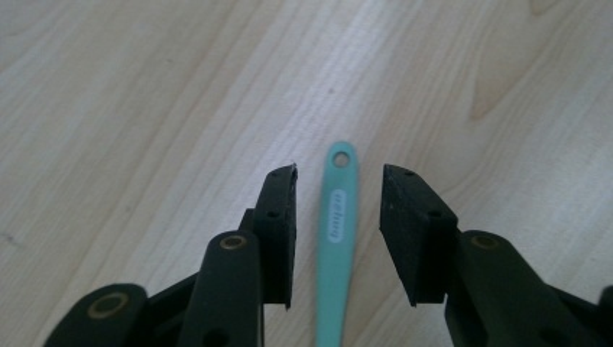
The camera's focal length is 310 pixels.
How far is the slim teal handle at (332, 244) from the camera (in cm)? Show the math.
Real size ~ 1.7 cm
Edges: (318, 243), (354, 246)
Apparent size = sqrt((354 - 318)**2 + (246 - 243)**2) = 36 px
Distance = focal length * real size / apparent size = 310 * 1.7 / 36 = 14.6 cm
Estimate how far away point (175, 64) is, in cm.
16.4
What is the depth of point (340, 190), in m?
0.153
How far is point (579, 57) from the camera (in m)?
0.144
